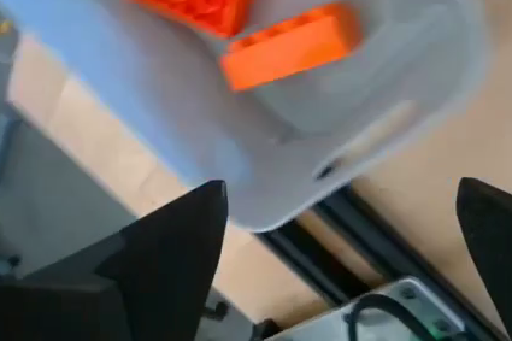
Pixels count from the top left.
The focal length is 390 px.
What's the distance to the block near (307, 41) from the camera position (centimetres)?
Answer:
Roughly 18.1 centimetres.
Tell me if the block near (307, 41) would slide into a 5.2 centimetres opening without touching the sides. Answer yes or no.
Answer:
Yes.
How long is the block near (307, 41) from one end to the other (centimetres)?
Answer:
Roughly 7.3 centimetres.
